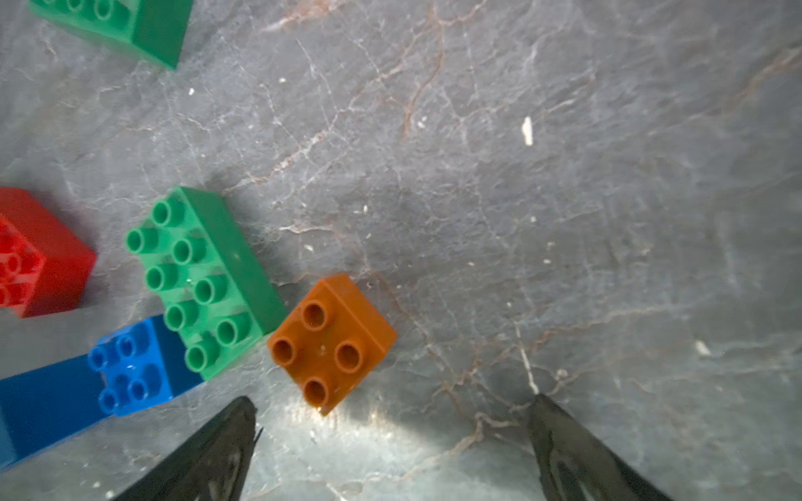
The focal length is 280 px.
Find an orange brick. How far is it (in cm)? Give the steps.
Pixel: (332, 340)
Edge pixels: (296, 307), (365, 376)
Apparent size = sqrt((365 - 296)**2 + (376 - 307)**2) = 98 px
Real size ~ 3.1 cm
Distance = focal length * real size / apparent size = 280 * 3.1 / 98 = 8.9 cm
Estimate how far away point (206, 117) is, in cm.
12.6
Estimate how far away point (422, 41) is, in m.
0.104
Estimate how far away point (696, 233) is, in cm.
8.6
